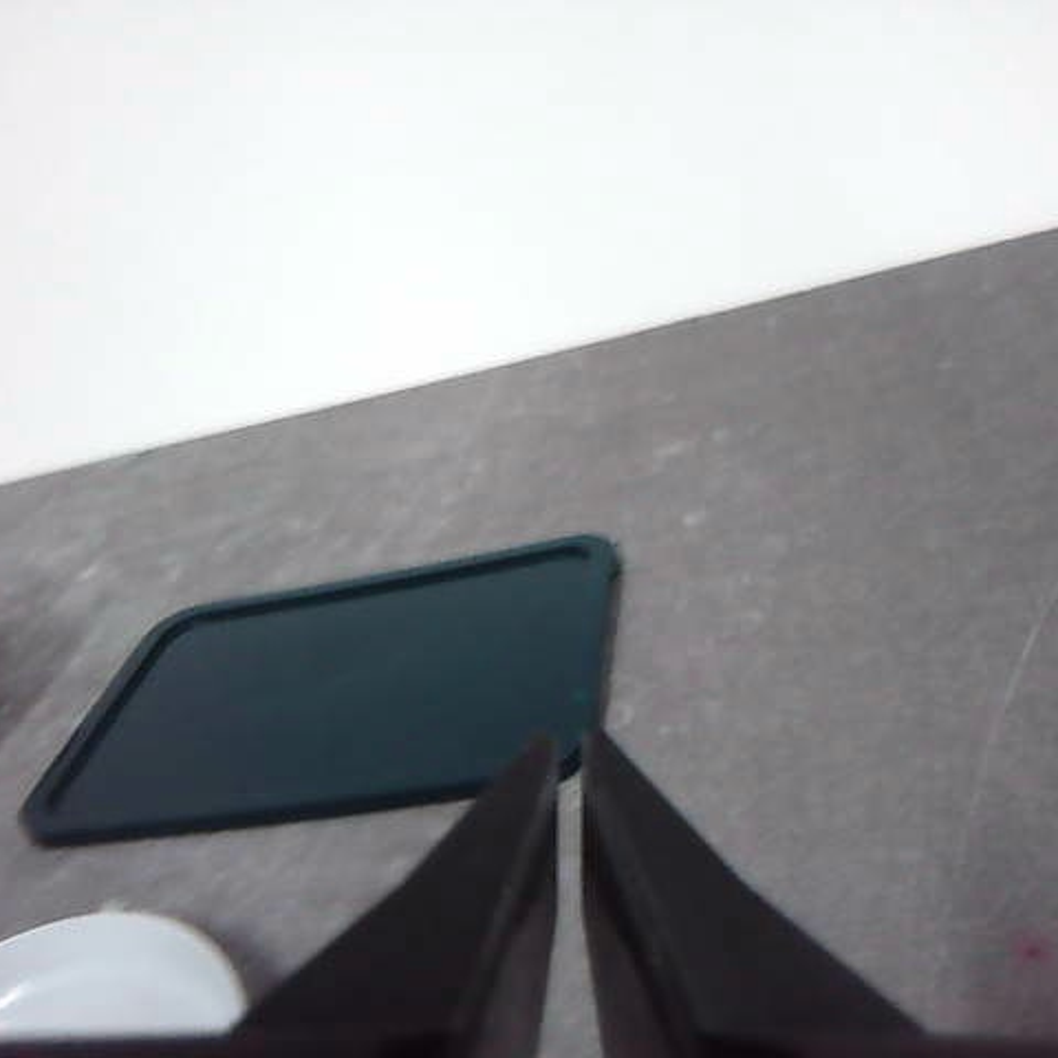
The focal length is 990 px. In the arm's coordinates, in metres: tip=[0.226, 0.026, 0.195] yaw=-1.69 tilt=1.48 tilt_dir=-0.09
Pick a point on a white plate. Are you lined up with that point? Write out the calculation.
White plate: at (109, 970)
Going straight down, the gripper lands: below the image
Offset right in the image ≈ -0.224 m
Offset up in the image ≈ 0.148 m
Image right, in the arm's axes = (cos(yaw), sin(yaw)) = (cos(-1.69), sin(-1.69)) = (-0.119, -0.993)
Image up, in the arm's axes = (-sin(yaw), cos(yaw)) = (0.993, -0.119)
Move = offset right × image right + offset up × image up = -0.224 × (-0.119, -0.993) + 0.148 × (0.993, -0.119) = (0.174, 0.205) m
Goal = tip + move = (0.226, 0.026) + (0.174, 0.205) = (0.400, 0.231) m
Distance to move = √(0.174² + 0.205²) = 0.269 m
Lined up (within 0.02 m)? 0.269 ≥ 0.02, so no
